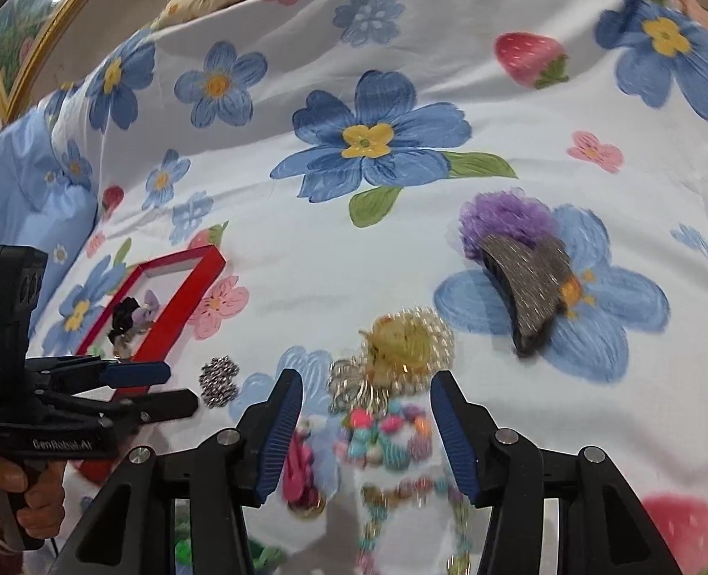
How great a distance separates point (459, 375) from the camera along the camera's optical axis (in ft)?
0.561

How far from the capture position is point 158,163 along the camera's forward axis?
1.776 ft

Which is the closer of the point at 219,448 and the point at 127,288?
the point at 219,448

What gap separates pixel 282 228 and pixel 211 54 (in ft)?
1.256

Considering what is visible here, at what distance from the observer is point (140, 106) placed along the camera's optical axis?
44.5cm

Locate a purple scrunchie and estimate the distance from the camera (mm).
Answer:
(504, 214), 219 mm

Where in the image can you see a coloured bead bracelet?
(387, 435)

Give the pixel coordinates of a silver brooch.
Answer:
(357,386)

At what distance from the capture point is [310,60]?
1.321ft

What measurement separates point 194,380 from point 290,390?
0.585 feet

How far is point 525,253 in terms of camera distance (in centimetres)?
18.6

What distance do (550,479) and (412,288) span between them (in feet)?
0.590

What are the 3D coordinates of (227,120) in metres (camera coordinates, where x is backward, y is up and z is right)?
(-0.462, 0.292, -0.221)

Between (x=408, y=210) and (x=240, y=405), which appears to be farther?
(x=408, y=210)

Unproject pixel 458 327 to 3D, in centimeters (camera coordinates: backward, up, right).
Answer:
(-19.3, -2.6, 6.6)

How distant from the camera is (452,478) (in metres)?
0.133

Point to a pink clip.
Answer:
[301, 470]

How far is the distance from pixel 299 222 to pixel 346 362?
18.6 cm

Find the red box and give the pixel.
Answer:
[203,271]

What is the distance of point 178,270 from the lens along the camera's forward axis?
0.387 meters

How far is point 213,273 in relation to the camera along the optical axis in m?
0.330

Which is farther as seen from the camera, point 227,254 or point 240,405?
point 227,254
